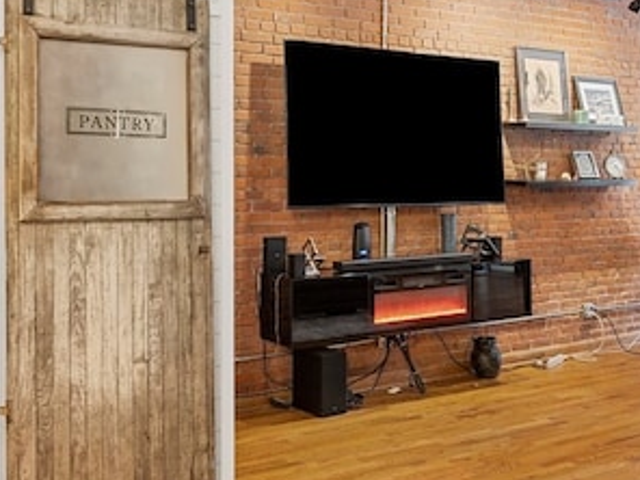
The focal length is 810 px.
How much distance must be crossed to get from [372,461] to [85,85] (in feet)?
7.48

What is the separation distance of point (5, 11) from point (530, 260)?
4.35 m

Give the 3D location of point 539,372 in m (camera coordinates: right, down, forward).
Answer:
(1.58, 0.96, 6.05)

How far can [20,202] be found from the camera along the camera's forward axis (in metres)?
3.00

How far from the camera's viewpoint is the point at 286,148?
4.99 metres

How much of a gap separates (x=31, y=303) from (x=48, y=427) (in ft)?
1.58

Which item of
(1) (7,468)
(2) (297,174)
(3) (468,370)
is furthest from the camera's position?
(3) (468,370)

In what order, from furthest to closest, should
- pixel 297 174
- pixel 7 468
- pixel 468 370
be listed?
pixel 468 370, pixel 297 174, pixel 7 468

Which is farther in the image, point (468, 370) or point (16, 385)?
point (468, 370)

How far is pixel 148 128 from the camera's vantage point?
3.29 meters

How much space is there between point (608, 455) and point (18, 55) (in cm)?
336

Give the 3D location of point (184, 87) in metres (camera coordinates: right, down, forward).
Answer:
(-0.58, -0.65, 3.38)

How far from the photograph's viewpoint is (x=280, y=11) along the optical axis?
5.03 metres

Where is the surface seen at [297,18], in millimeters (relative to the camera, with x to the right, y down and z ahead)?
(-149, -1426, 5105)

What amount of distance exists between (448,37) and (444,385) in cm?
246

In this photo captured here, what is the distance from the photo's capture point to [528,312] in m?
5.79

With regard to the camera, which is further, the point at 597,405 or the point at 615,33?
the point at 615,33

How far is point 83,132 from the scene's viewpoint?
3.14 m

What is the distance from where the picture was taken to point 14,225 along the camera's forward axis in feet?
9.86

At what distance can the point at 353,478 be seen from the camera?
383cm

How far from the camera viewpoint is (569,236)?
6621mm

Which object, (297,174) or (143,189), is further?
(297,174)

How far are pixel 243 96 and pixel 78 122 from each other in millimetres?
1890
